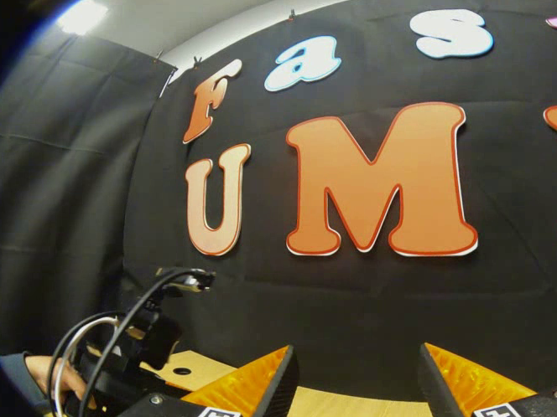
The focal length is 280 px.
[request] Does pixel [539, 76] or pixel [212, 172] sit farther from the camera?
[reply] pixel [212, 172]
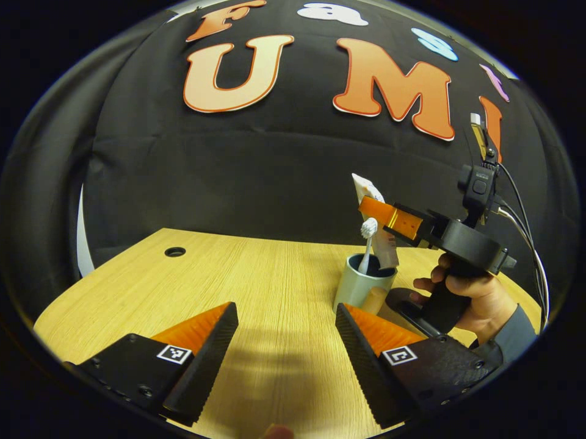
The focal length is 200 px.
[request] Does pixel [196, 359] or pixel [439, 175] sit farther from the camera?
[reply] pixel [439, 175]
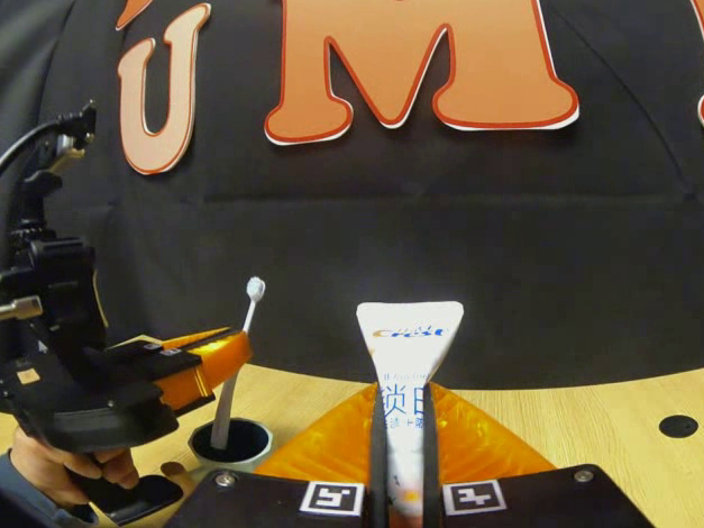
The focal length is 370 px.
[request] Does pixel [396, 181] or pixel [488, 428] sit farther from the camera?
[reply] pixel [396, 181]
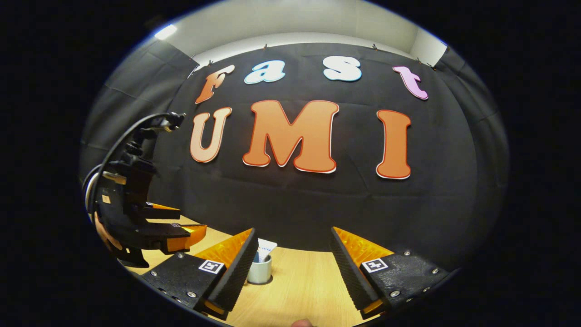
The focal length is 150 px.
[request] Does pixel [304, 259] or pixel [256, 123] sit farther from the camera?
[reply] pixel [256, 123]
